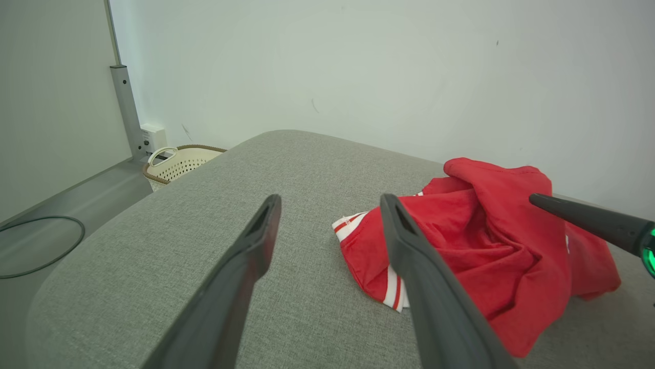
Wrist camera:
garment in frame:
yes
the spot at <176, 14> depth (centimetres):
65
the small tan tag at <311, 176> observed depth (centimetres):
not visible
